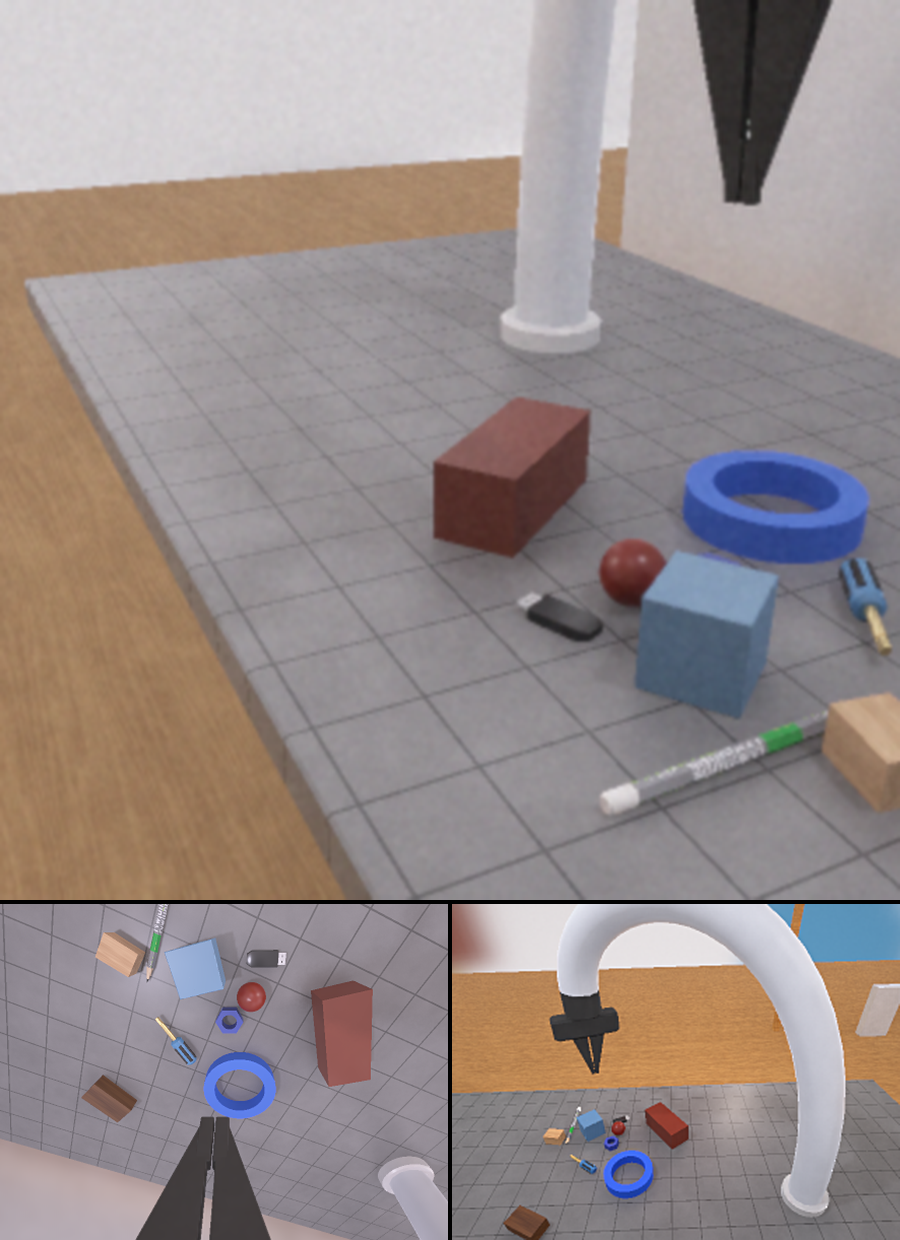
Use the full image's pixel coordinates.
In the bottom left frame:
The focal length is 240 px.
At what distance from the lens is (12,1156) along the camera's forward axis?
57.1cm

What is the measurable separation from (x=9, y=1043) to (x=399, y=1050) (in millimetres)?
581

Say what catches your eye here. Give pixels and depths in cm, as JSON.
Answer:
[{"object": "block", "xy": [196, 968], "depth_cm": 25.3}, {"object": "ball", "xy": [251, 996], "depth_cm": 27.9}, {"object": "plug", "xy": [265, 958], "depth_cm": 28.2}, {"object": "nut", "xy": [229, 1027], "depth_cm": 33.0}, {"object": "screwdriver", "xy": [179, 1045], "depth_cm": 33.9}, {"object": "pencil", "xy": [163, 909], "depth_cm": 26.1}]

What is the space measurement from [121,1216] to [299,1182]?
1.301ft

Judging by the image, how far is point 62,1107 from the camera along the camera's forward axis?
1.433 feet

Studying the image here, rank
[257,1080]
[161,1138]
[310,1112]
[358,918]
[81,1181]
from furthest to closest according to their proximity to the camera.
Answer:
[81,1181]
[161,1138]
[310,1112]
[257,1080]
[358,918]

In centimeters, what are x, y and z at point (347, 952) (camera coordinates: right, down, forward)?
(15.0, -14.4, 28.0)

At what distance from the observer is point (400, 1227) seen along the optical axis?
0.569 metres

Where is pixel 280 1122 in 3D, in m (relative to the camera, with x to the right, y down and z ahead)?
(0.099, 0.087, 0.425)

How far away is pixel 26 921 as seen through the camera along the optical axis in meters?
0.284

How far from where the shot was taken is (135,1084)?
401 mm

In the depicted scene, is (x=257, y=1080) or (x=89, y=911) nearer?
(x=89, y=911)

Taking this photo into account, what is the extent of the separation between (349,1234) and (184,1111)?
0.519 meters

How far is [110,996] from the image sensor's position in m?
0.327

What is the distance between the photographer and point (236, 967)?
0.297 m

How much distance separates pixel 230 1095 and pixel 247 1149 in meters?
0.129

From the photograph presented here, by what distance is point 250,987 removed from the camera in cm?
28.0
